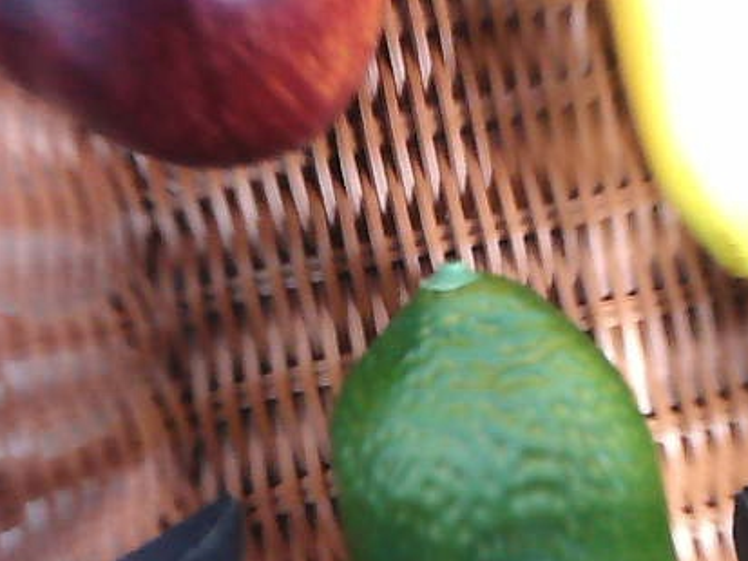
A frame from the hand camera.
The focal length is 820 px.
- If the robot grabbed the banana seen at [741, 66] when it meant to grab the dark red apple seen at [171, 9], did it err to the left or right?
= right
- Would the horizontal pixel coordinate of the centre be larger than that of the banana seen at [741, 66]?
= no
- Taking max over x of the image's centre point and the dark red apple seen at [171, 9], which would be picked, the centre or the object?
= the centre
